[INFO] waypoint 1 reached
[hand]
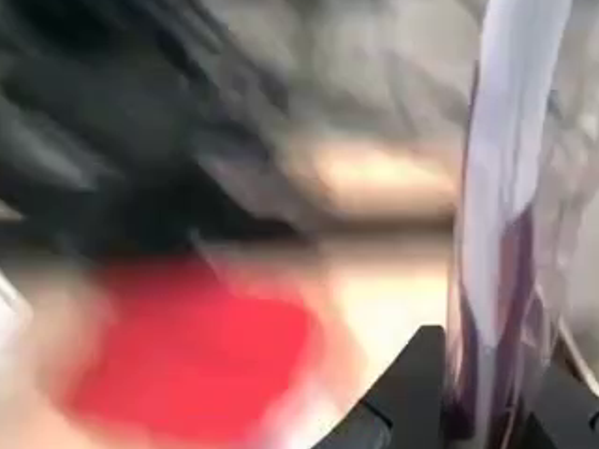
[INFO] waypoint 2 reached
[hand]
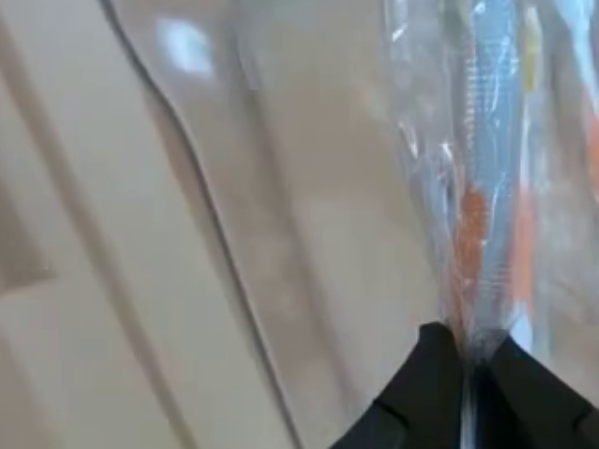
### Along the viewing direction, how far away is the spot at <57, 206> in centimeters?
25.2

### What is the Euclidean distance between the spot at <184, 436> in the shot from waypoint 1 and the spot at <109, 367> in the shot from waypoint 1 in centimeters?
8.7

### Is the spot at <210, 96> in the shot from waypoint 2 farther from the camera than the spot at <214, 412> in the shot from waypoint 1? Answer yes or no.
no

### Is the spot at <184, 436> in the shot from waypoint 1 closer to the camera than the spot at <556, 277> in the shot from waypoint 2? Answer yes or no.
no

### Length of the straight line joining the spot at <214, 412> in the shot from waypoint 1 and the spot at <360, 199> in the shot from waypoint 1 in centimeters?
30.5

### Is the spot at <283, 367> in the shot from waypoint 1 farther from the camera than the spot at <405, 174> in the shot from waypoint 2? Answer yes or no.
yes

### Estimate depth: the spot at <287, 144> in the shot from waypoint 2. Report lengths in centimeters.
24.3

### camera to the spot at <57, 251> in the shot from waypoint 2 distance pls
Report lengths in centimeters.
25.6

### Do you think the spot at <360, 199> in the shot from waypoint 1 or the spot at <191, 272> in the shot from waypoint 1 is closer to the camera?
spot at <191, 272> in the shot from waypoint 1

